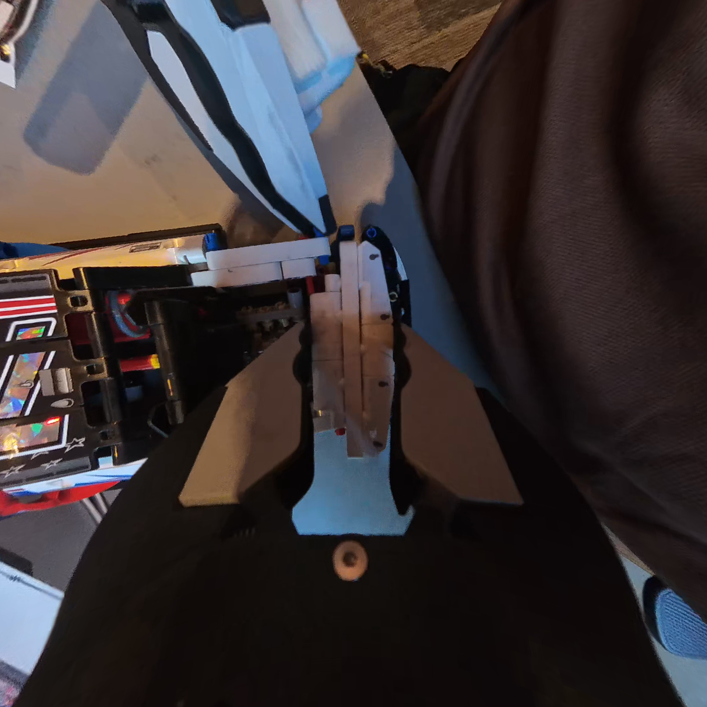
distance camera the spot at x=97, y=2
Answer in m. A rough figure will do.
0.16 meters

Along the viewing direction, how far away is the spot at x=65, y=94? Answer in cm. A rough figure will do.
16 centimeters

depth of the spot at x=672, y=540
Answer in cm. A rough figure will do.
12 centimeters

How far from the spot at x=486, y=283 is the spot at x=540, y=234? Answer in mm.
38 millimeters

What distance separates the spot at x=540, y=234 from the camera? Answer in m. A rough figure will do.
0.13 meters

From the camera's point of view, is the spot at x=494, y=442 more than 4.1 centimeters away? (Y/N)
Y

